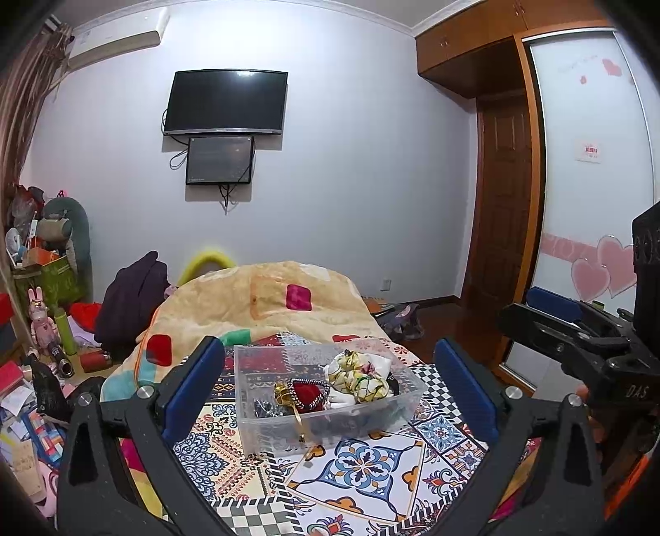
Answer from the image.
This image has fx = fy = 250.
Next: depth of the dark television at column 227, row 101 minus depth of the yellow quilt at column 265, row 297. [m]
0.391 m.
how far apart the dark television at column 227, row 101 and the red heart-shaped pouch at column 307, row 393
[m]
1.510 m.
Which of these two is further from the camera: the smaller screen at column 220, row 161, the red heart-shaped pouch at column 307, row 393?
The smaller screen.
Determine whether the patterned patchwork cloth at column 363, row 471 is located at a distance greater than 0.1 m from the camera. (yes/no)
Yes.
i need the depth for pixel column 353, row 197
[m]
1.661 m.
